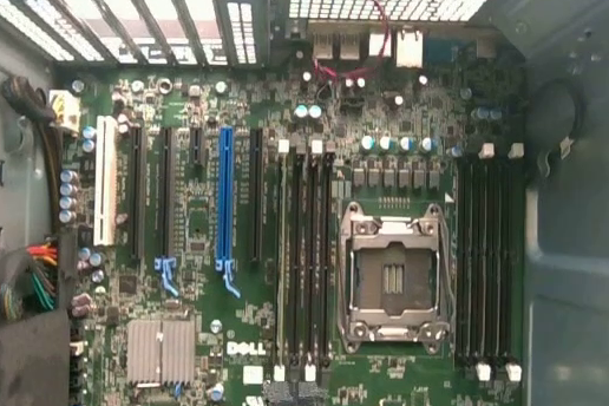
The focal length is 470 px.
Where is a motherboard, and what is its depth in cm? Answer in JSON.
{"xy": [300, 241], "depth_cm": 32.0}
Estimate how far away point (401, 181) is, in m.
0.317
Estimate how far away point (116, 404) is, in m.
0.319
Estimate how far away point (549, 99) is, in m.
0.293
